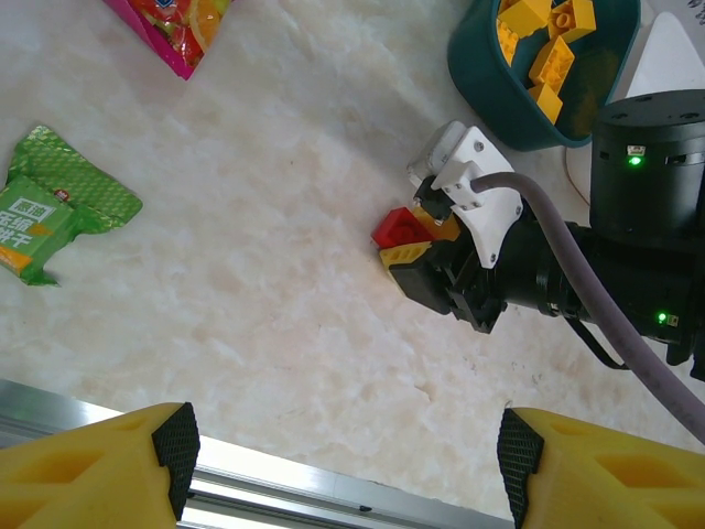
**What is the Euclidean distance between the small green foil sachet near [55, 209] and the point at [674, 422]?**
76.1cm.

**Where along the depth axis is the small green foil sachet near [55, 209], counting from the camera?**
23.0cm.

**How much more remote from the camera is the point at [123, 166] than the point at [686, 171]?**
8.1cm.

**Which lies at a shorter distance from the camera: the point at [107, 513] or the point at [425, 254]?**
The point at [107, 513].

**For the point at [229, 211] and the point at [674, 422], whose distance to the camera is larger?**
The point at [674, 422].

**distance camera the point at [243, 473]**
29.6cm.

